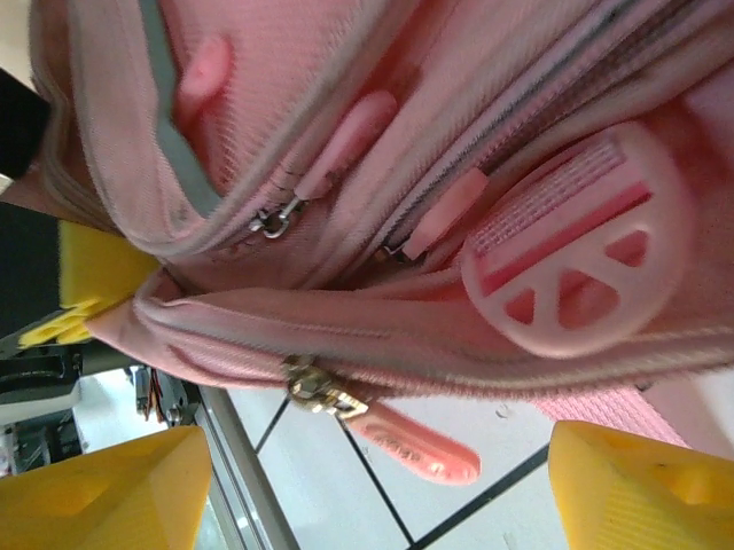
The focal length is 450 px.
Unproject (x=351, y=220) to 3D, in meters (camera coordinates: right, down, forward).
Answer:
(-0.003, -0.013, 0.099)

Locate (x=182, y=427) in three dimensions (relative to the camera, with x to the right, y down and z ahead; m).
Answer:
(-0.035, 0.028, 0.086)

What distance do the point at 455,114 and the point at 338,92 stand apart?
0.026 m

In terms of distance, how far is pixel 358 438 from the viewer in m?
0.216

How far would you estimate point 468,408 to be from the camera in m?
0.165

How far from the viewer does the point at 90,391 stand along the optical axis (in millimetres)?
708

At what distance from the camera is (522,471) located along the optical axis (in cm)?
15.2

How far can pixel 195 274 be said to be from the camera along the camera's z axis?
137 millimetres

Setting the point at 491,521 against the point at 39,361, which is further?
the point at 39,361

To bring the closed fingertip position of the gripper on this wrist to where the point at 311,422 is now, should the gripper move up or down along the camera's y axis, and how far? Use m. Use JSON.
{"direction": "down", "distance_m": 0.043}

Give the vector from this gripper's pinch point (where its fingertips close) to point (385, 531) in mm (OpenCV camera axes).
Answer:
(7, 82, 115)

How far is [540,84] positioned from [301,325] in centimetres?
6.2

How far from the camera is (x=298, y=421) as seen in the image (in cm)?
25.5

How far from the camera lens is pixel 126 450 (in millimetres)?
78

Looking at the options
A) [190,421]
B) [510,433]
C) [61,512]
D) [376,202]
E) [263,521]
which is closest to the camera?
[61,512]

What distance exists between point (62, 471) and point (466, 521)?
0.146 m

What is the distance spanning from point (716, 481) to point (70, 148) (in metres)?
0.243

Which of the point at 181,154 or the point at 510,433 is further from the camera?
the point at 510,433

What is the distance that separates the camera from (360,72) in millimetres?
87

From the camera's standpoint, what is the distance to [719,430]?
0.360ft

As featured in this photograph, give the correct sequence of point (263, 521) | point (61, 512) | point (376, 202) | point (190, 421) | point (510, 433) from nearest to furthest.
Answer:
point (61, 512) < point (376, 202) < point (510, 433) < point (263, 521) < point (190, 421)

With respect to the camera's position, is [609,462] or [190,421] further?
[190,421]

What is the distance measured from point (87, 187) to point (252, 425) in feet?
0.587

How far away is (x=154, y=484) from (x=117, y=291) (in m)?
0.133

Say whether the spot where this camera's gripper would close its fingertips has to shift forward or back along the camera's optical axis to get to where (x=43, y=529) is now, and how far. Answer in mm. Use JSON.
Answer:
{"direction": "back", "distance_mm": 35}

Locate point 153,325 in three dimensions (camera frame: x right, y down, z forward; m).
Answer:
(-0.061, 0.013, 0.128)

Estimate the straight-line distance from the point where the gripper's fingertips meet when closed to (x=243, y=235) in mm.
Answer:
63
